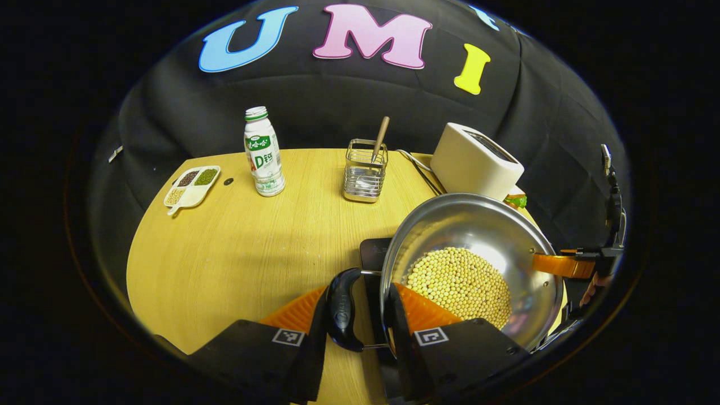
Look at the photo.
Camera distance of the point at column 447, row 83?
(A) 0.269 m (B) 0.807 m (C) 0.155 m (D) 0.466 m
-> (D)
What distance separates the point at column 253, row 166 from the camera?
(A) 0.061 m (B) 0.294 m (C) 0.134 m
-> (B)
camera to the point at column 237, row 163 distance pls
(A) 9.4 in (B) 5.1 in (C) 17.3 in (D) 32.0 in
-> (C)
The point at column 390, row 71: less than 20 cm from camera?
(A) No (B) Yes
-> (A)
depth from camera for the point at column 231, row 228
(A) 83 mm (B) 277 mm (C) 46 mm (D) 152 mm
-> (B)
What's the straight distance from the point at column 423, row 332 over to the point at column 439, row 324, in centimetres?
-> 1.5 cm
